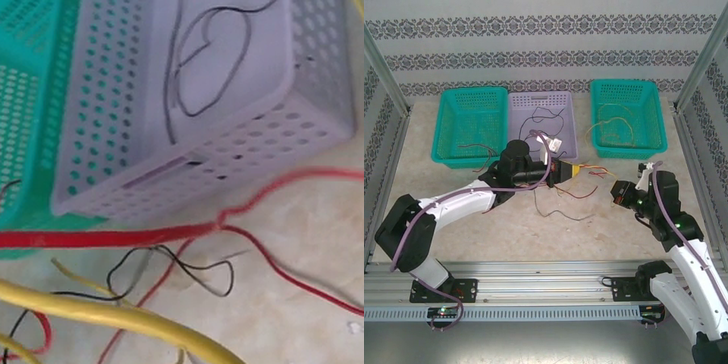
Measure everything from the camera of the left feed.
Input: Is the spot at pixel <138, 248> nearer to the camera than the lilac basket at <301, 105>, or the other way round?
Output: lilac basket at <301, 105>
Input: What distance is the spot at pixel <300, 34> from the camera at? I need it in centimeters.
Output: 30.8
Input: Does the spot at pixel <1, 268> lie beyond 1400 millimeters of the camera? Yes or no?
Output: No
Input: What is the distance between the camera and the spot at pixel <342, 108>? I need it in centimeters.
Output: 32.7
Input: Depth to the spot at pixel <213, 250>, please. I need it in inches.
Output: 15.9
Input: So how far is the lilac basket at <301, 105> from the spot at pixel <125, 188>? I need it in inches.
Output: 6.0
